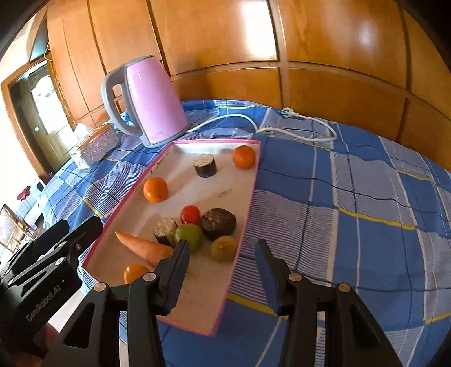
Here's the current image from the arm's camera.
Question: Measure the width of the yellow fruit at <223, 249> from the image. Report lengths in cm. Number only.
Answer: 3

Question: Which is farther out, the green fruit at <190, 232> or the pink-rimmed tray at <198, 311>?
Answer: green fruit

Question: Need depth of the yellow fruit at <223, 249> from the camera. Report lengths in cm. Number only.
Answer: 17

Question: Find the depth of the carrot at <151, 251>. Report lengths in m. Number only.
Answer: 0.17

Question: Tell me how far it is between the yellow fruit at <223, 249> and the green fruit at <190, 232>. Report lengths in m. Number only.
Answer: 0.04

